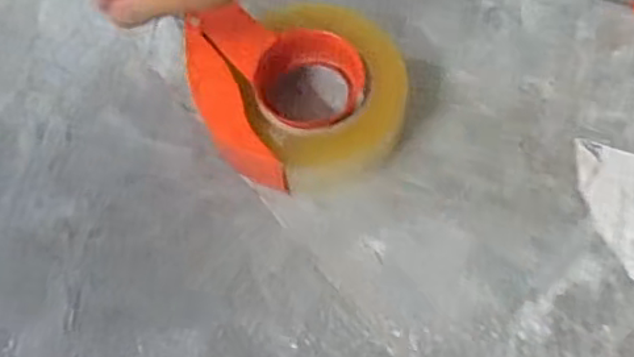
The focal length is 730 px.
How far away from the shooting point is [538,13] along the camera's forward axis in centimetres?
59.9

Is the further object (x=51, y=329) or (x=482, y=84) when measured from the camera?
(x=482, y=84)

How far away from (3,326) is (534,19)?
0.468m

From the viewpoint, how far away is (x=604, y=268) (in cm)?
51.4

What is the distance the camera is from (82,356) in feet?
1.691

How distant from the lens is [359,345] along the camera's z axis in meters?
0.504

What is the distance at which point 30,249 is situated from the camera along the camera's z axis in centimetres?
54.8

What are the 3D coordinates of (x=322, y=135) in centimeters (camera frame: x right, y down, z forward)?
(0.5, -3.1, 51.7)

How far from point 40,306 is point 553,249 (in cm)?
36.8

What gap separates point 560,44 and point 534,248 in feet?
0.585

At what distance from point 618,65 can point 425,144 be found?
0.176 metres

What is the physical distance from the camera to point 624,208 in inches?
20.86

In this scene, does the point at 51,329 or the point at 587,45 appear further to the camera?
the point at 587,45

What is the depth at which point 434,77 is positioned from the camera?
0.579m

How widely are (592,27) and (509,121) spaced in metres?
0.116

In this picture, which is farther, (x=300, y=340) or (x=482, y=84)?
(x=482, y=84)

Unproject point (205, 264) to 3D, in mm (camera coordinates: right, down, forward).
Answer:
(-80, 62, 539)

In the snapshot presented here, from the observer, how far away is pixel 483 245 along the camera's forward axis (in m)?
0.530

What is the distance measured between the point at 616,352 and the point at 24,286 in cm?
41.8

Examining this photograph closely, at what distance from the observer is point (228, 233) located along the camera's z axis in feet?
1.799

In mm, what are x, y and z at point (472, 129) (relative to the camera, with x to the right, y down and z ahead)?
(122, -38, 561)
